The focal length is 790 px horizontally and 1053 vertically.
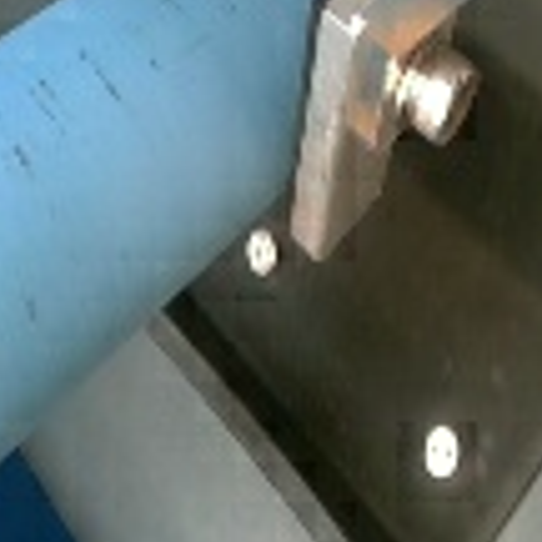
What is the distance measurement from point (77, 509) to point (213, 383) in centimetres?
10.0

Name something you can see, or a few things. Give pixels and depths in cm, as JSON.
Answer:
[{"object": "black fixture", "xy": [479, 373], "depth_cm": 24.8}]

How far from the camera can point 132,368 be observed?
0.29 metres

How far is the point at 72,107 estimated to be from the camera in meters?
0.12

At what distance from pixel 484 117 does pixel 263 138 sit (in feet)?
0.39

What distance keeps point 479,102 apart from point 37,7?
0.19 meters

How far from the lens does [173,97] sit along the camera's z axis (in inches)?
5.01

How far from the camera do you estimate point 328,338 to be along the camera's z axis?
10.35 inches

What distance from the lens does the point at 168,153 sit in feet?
0.41

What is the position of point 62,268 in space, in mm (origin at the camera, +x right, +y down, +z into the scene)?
(-31, 0, 113)

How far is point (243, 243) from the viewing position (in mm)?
277

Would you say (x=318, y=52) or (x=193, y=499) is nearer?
(x=318, y=52)

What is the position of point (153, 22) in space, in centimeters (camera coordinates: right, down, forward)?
(-2.0, -3.1, 13.1)

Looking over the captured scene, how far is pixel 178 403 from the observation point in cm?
28.3

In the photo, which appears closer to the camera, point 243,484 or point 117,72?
point 117,72

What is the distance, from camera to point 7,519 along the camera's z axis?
0.26 m

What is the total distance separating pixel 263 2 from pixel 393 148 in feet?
0.42

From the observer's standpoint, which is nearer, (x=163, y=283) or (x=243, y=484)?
(x=163, y=283)
